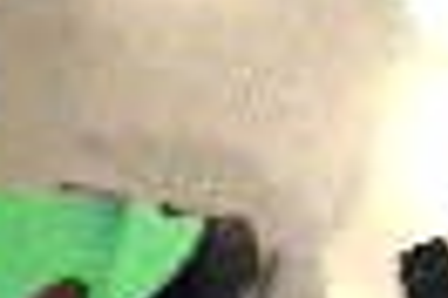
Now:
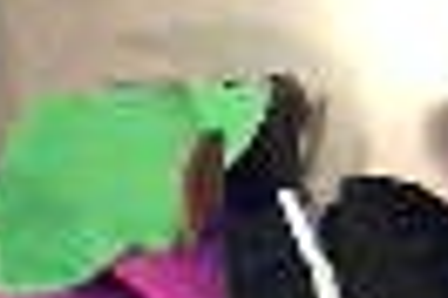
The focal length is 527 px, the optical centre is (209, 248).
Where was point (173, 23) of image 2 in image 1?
[131, 130]
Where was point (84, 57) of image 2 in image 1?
[45, 147]
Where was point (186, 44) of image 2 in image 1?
[138, 155]
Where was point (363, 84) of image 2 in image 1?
[320, 242]
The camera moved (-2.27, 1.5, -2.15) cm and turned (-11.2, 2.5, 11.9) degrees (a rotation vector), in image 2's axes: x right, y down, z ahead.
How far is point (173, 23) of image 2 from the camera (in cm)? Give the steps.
Same point in image 1: (131, 130)
Lens distortion: too large to triangulate
Depth by eye: about 14.1 cm
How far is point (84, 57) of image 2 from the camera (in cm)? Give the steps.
Same point in image 1: (45, 147)
Lens distortion: too large to triangulate
Depth by eye: about 16.2 cm
